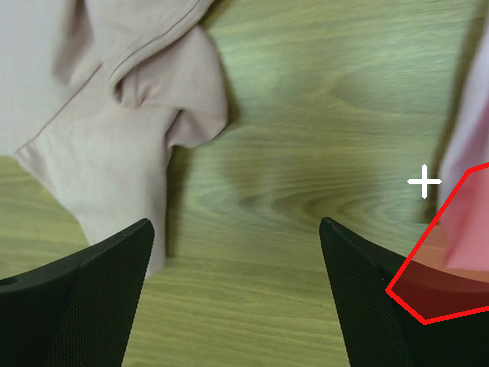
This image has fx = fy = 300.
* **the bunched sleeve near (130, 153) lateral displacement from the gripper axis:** left: 0.07m
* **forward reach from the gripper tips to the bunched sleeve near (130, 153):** 0.07m
